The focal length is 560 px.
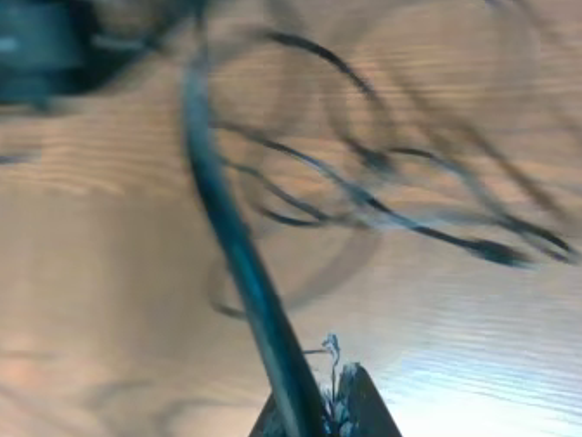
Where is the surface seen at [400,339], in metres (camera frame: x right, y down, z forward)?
(0.084, 0.091, 0.424)

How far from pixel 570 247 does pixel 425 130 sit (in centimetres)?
13.6

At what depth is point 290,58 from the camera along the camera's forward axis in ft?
1.653

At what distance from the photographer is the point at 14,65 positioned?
0.820 feet

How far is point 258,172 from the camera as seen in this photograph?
508mm

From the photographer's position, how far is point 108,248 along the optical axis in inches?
23.65

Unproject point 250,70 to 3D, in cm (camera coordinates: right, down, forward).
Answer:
(-3.7, -13.8, 52.6)

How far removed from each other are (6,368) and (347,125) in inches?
19.68

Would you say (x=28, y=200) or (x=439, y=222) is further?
(x=28, y=200)

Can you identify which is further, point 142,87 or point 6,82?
point 142,87

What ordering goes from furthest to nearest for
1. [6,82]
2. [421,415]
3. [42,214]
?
[42,214], [421,415], [6,82]

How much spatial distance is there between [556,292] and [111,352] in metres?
0.428

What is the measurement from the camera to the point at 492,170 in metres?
0.400

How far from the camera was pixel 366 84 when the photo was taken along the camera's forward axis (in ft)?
1.513

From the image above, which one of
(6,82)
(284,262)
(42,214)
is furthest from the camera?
(42,214)

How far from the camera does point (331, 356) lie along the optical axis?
1.484ft

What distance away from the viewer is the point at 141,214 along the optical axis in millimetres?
580

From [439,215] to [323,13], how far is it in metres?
0.210

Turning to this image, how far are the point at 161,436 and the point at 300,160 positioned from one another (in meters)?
0.291

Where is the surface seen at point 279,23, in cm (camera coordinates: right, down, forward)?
(-1.0, -17.8, 51.4)

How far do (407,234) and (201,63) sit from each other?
27.5 centimetres

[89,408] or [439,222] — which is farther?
[89,408]

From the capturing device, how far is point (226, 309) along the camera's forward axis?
51.2 cm
